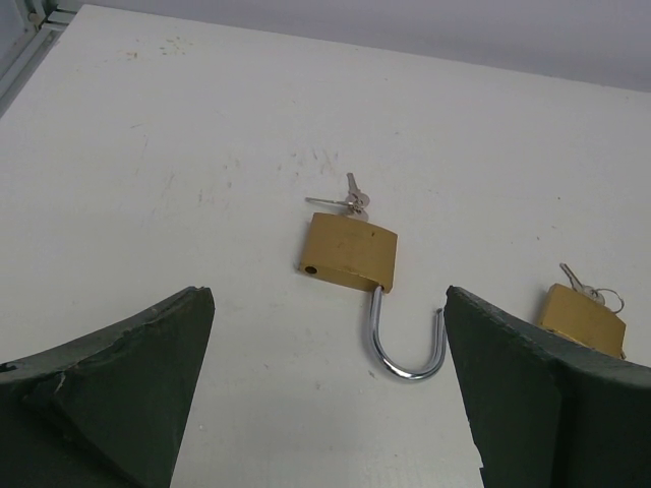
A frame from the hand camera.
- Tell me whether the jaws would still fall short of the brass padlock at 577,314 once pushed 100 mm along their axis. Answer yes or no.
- No
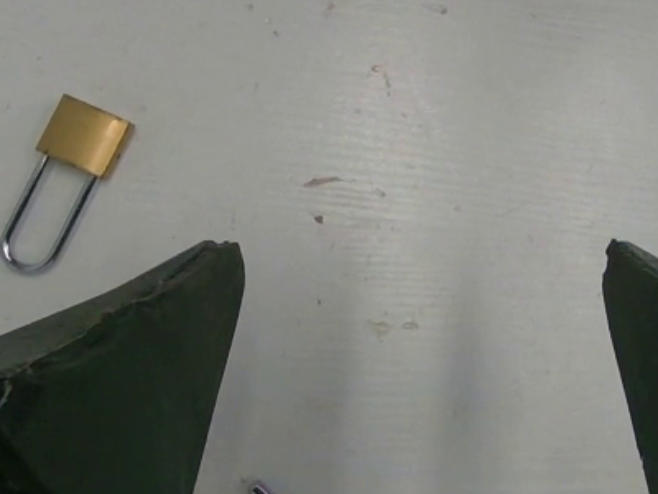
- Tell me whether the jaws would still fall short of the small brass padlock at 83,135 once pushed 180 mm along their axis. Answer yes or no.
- No
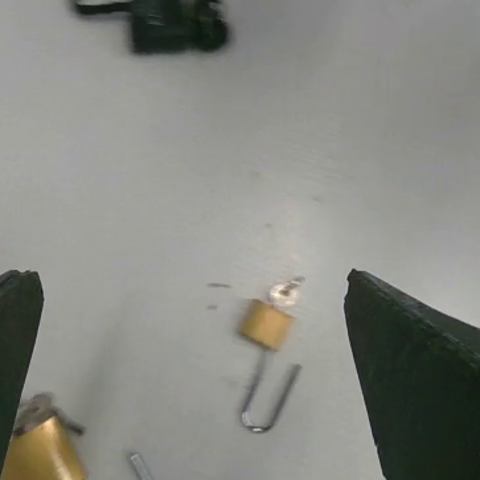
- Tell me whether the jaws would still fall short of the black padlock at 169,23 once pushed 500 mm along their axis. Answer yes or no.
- No
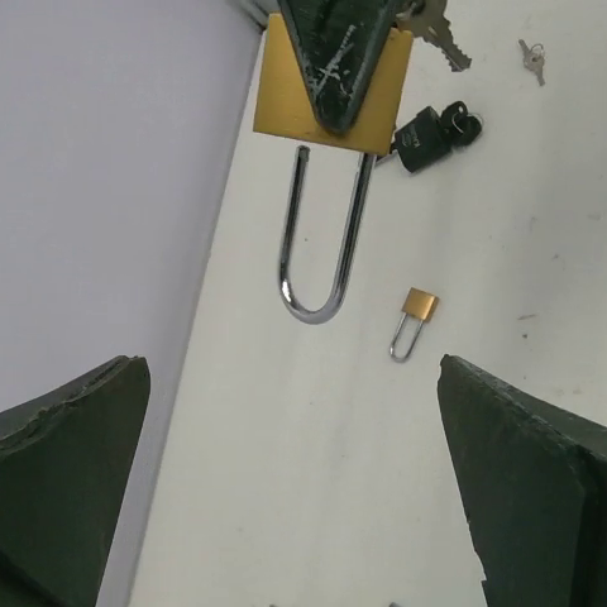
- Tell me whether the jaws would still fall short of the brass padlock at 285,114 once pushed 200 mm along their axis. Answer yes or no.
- No
